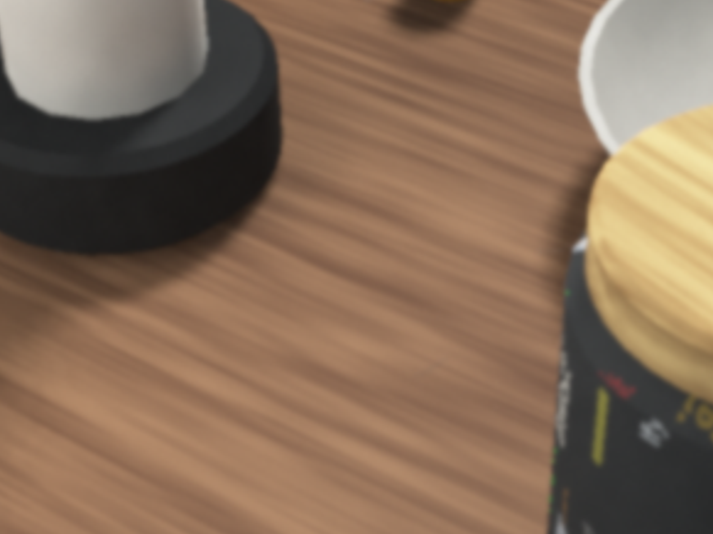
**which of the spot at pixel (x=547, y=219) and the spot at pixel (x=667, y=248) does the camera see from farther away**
the spot at pixel (x=547, y=219)

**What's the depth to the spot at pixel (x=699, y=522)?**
roughly 0.299 m

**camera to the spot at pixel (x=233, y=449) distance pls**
roughly 0.413 m

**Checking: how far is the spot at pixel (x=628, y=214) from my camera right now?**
roughly 0.301 m

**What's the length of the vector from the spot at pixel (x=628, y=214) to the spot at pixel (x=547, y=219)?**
roughly 0.174 m

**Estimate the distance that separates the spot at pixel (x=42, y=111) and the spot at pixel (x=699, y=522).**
roughly 0.233 m

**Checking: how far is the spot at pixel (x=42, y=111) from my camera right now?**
roughly 0.458 m

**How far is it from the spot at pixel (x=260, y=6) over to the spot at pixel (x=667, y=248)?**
roughly 0.291 m

